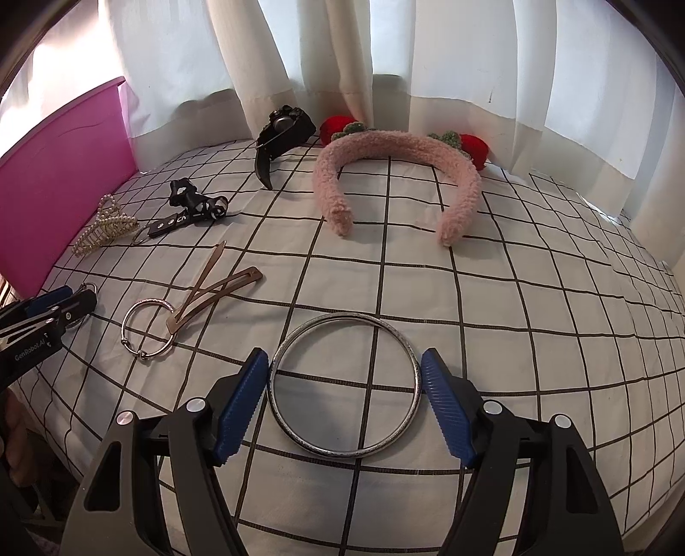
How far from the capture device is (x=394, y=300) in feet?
0.48

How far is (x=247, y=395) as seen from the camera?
86mm

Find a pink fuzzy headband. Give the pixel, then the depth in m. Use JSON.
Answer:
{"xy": [398, 146], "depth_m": 0.245}

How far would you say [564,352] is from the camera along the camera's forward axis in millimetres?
117

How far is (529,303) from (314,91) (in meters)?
0.32

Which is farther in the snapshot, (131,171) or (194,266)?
(131,171)

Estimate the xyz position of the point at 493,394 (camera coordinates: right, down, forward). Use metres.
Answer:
(0.077, 0.053, 0.110)

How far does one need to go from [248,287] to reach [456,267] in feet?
0.44

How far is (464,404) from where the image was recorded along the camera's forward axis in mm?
70

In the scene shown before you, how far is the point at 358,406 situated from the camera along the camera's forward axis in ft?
0.37

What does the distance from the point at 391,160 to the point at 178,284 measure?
24.0 centimetres

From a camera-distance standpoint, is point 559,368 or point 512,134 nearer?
point 559,368

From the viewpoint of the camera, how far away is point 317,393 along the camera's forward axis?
0.382 feet

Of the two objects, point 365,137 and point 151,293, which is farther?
point 365,137

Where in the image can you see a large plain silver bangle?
(296, 432)

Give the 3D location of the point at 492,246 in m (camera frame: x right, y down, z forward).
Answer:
(0.114, -0.032, 0.174)

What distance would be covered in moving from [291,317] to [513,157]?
0.954ft

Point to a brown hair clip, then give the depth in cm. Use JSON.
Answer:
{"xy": [214, 287], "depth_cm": 15.1}

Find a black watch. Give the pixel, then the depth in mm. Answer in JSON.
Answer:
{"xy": [283, 133], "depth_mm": 238}

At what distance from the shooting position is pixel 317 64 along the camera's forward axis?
0.22 m

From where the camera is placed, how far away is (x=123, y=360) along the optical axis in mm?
122
